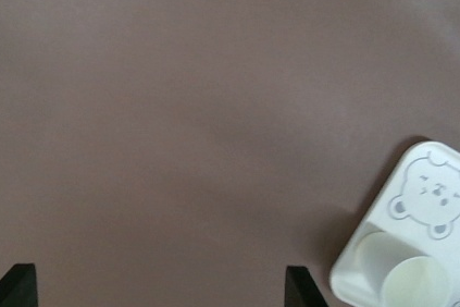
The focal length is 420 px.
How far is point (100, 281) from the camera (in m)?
0.50
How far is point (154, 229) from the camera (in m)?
0.49
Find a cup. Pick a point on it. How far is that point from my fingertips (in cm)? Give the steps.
Where the fingertips would meet: pixel (160, 288), depth ≈ 16.4 cm
Cup: pixel (412, 284), depth ≈ 42.9 cm
Ahead = object depth - fingertip depth = 42.9 - 16.4 = 26.5 cm
Right of the fingertips ≈ 24.2 cm
Down from the fingertips ≈ 9.7 cm
Distance = √(ahead² + right² + down²) = √(26.5² + 24.2² + 9.7²) = 37.2 cm
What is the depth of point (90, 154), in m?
0.47
